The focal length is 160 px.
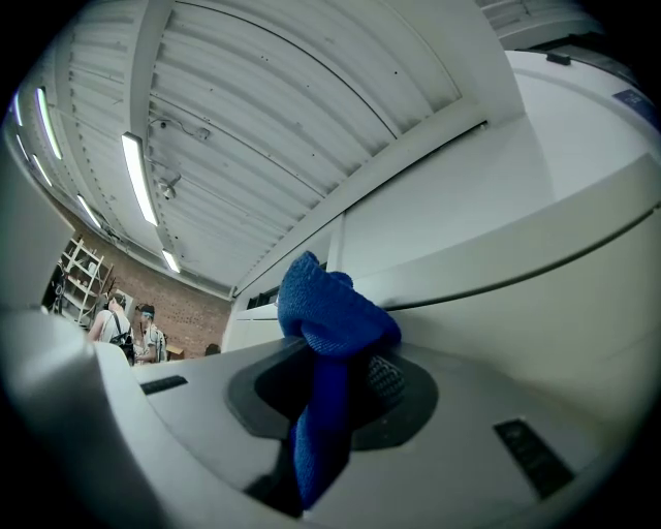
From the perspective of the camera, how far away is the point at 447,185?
576mm

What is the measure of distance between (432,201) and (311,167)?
2.947 feet

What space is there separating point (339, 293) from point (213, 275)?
189.67 inches

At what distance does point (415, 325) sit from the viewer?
0.08 m

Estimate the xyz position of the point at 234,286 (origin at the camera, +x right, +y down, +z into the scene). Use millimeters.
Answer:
(-2971, 816, 4247)

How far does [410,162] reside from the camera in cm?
78.6

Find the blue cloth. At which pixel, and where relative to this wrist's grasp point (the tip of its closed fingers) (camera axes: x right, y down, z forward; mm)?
(334, 318), offset (8, -22, -28)

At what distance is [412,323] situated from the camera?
8.5 centimetres

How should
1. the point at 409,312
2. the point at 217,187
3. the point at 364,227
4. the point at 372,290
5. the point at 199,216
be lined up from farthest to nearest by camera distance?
the point at 199,216 → the point at 217,187 → the point at 364,227 → the point at 372,290 → the point at 409,312

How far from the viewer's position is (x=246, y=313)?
1.409ft

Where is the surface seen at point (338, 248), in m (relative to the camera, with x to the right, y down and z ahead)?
(0.034, -0.075, 1.027)

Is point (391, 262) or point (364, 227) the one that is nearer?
point (391, 262)

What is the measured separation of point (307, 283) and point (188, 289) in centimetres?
564.1

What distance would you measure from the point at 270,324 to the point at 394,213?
30.83 inches

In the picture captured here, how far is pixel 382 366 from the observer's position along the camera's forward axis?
66 mm

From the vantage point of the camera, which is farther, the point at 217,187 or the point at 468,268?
the point at 217,187

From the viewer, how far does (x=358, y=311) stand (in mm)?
79

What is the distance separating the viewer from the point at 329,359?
0.08 meters
